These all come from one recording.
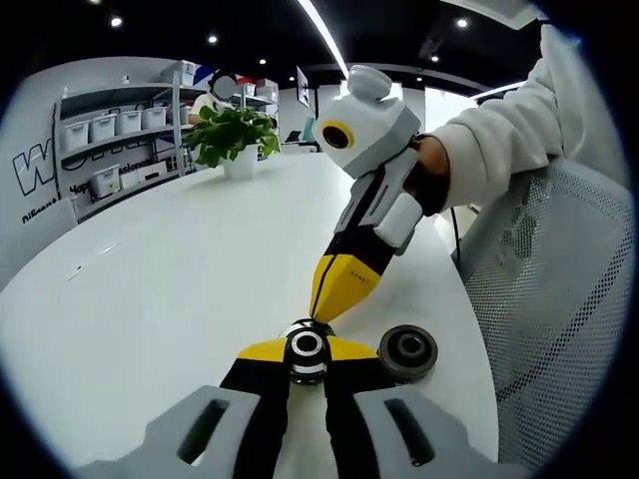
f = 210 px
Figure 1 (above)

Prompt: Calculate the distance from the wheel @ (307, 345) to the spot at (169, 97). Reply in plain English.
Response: Roughly 323.1 cm.

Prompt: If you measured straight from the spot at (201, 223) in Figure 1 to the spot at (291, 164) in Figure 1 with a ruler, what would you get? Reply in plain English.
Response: It comes to 78.7 cm.

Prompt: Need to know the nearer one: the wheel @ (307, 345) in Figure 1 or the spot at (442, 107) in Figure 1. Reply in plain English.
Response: The wheel @ (307, 345) in Figure 1, it seems.

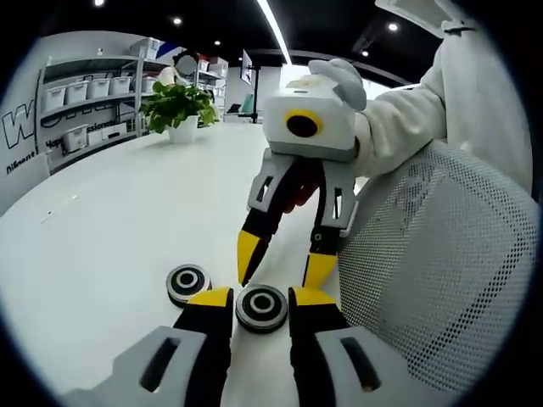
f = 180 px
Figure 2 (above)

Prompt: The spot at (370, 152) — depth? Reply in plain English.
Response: I'd say 19.4 cm.

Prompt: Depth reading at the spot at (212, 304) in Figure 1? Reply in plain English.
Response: Depth: 17.9 cm.

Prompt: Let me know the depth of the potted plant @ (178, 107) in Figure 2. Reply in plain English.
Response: About 59.9 cm from the camera.

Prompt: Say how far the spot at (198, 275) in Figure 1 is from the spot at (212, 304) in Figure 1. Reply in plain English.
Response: Roughly 5.8 cm.

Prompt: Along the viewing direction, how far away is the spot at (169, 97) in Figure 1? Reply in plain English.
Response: I'd say 178.0 cm.

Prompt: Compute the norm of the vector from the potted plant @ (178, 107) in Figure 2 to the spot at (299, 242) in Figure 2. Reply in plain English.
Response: Just about 72.1 cm.

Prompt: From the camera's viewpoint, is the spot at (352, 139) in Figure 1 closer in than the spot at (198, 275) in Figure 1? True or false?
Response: true

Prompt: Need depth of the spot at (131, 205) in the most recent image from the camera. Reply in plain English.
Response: 26.1 cm.

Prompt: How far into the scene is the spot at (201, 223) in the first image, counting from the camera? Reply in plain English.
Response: Somewhere near 36.4 cm.

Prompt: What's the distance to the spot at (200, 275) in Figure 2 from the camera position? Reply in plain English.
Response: Its depth is about 14.9 cm.

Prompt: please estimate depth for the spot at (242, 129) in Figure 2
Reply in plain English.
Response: The depth is 127.2 cm.

